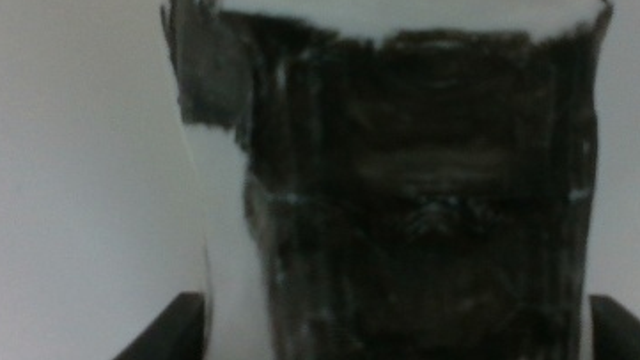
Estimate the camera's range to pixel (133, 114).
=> It's 0.116 m away.
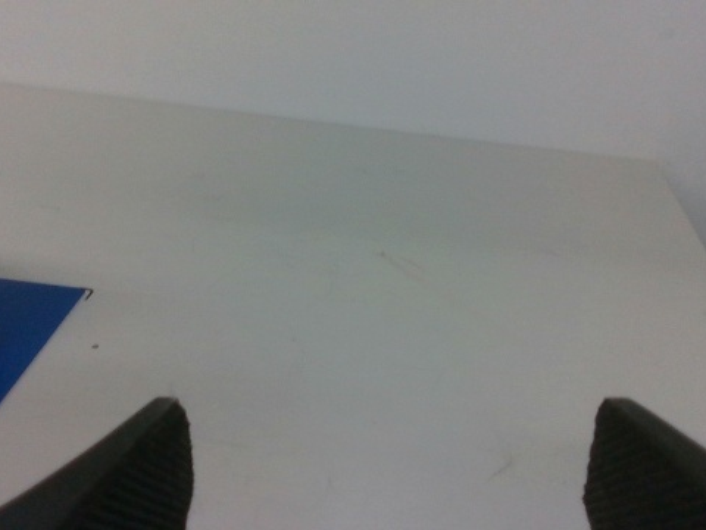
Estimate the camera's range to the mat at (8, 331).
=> It's 0.351 m away.
